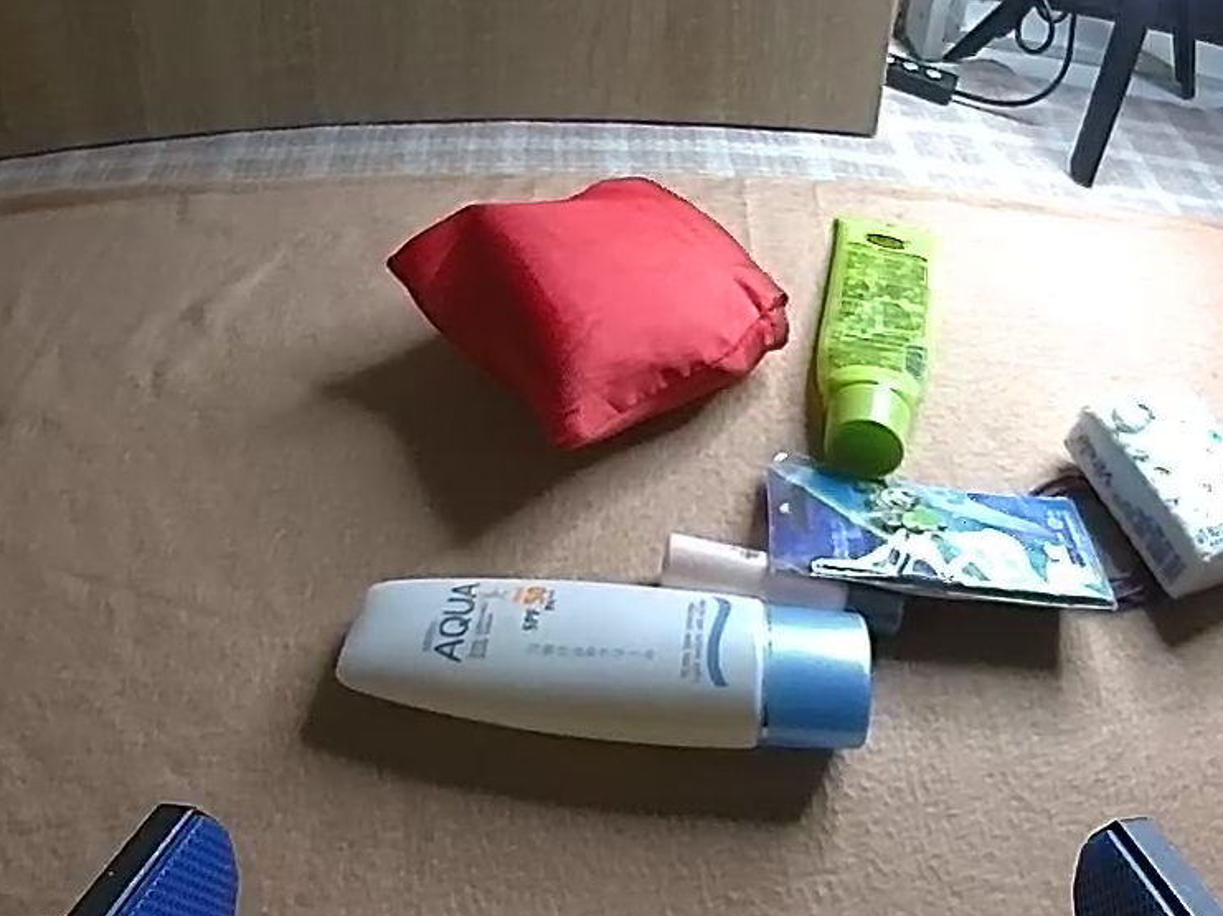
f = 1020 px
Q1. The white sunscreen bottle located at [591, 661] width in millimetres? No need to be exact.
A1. The true width of the white sunscreen bottle located at [591, 661] is 43 mm.

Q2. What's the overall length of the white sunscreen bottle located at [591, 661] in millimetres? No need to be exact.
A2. The longest measurement of the white sunscreen bottle located at [591, 661] is around 144 mm.

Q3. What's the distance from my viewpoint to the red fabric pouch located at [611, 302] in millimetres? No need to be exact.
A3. The depth of the red fabric pouch located at [611, 302] is 328 mm.

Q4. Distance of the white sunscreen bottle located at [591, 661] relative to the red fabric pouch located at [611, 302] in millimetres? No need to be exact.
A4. Going straight from the red fabric pouch located at [611, 302] to the white sunscreen bottle located at [591, 661] covers 124 mm.

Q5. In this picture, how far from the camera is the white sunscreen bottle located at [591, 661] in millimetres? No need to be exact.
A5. From the viewpoint of this photo, the white sunscreen bottle located at [591, 661] is 267 mm away.

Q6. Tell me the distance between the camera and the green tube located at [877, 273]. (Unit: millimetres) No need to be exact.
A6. From the viewpoint of this photo, the green tube located at [877, 273] is 404 mm away.

